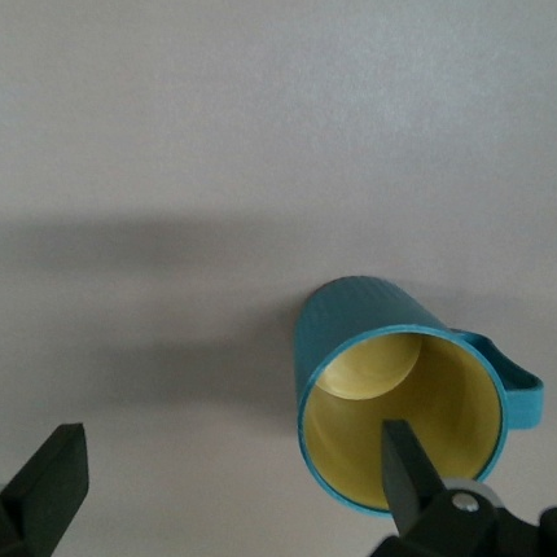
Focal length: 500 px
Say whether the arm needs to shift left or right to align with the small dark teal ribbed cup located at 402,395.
From what I can see, right.

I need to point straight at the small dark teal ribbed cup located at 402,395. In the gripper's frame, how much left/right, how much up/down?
You'd move 3.3 inches to the right and 1.2 inches down.

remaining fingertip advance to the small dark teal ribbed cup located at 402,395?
Roughly 3.9 inches.

